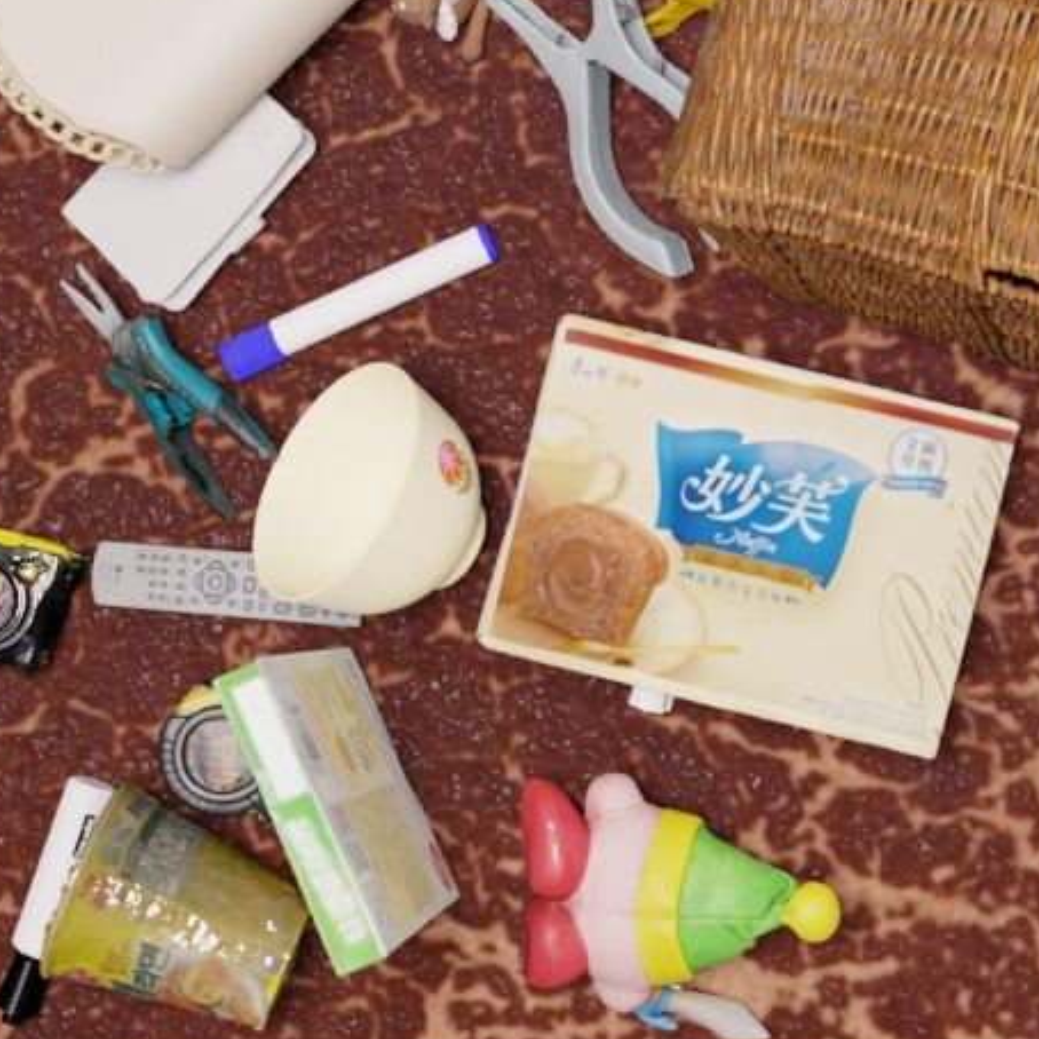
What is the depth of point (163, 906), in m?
0.936
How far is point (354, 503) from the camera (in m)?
0.934
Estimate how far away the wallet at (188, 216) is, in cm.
102.8
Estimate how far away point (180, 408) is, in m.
1.010
